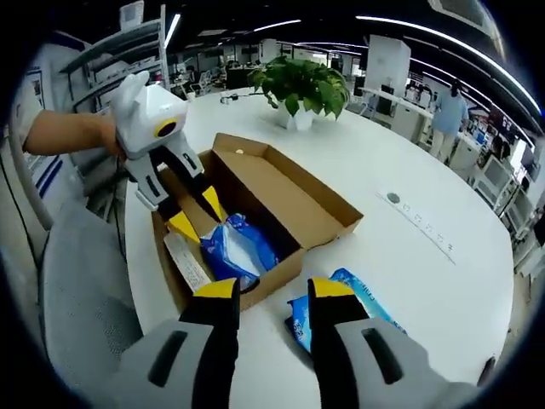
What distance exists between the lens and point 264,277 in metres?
0.172

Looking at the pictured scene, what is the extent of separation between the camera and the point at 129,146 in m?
0.127

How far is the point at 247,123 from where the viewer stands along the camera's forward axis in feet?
2.323

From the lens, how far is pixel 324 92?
18.71 inches

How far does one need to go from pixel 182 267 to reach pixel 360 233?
30.8 cm

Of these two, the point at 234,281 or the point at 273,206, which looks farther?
the point at 273,206

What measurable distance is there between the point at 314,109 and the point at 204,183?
500mm

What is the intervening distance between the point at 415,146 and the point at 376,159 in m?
0.407

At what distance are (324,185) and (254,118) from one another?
0.570m

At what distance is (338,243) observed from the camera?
30.1cm

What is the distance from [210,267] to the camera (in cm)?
25.8

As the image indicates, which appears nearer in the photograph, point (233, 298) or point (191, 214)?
point (233, 298)

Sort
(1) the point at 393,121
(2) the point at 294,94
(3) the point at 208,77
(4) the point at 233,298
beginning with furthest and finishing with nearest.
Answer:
1. (3) the point at 208,77
2. (1) the point at 393,121
3. (2) the point at 294,94
4. (4) the point at 233,298

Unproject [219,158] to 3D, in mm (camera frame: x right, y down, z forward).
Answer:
(-107, -85, 336)

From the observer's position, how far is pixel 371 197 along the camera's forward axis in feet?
1.272

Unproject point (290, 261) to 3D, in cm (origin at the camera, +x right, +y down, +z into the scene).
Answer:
(1.9, 6.6, 19.0)

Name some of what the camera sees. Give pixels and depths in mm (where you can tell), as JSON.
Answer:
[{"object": "table", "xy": [443, 281]}, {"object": "shoe box", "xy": [281, 214], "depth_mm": 241}]

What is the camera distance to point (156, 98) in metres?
0.120
